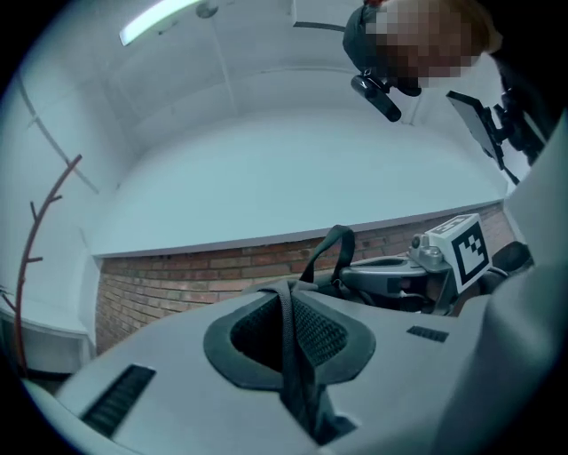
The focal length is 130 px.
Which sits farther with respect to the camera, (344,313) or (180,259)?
(180,259)

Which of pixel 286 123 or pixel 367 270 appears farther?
pixel 286 123

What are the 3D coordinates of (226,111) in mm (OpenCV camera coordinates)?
(-738, -1468, 1340)

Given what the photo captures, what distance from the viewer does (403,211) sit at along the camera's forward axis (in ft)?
1.792

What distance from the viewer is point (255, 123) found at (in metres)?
1.168

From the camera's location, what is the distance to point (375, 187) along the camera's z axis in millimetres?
632

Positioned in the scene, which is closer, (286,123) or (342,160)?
(342,160)

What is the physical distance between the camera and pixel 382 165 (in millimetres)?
725

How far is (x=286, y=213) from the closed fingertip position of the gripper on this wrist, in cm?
49.5

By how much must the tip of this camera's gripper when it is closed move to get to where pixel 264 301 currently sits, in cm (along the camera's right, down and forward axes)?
(-2.2, 0.3, -2.0)

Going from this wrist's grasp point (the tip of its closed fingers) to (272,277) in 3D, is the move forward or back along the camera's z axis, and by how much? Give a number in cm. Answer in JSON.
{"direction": "forward", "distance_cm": 48.4}

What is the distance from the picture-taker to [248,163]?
2.678 ft

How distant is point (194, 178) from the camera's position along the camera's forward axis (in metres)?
0.823

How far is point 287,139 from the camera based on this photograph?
92.3 cm

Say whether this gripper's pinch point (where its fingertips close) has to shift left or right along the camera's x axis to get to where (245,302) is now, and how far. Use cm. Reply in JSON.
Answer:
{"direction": "left", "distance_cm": 3.5}

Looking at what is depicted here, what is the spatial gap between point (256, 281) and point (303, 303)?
1.837 ft

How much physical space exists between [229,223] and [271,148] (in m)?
0.625

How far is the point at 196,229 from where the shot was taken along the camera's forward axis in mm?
603

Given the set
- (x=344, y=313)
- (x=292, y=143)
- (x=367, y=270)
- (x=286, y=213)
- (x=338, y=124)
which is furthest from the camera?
(x=338, y=124)

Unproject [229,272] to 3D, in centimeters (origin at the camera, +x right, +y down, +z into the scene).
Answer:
(-27.3, 23.4, 62.3)

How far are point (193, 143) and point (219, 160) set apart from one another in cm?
68.7

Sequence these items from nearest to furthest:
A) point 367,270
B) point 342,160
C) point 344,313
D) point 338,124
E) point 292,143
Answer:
1. point 344,313
2. point 367,270
3. point 342,160
4. point 292,143
5. point 338,124

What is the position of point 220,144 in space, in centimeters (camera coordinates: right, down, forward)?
(-56.2, -71.7, 101.5)

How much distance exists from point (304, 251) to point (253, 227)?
27.0 centimetres

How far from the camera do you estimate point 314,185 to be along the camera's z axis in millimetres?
667

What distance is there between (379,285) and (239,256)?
2.095 ft

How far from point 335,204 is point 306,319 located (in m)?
0.580
